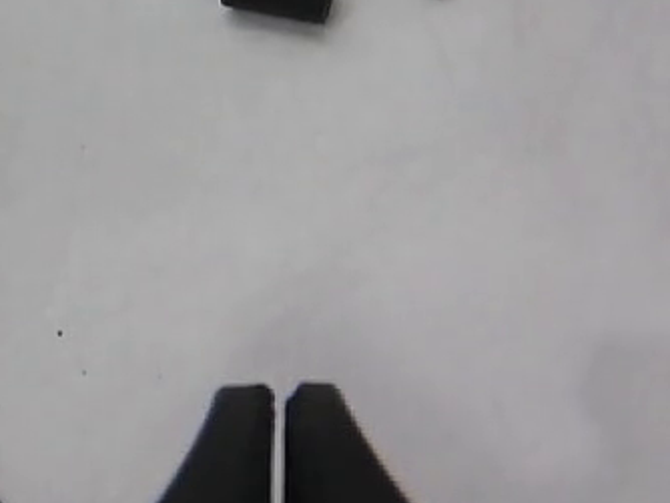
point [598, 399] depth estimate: 29.9 cm
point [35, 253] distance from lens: 30.3 cm
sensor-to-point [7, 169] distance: 30.7 cm
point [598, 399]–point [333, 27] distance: 14.0 cm
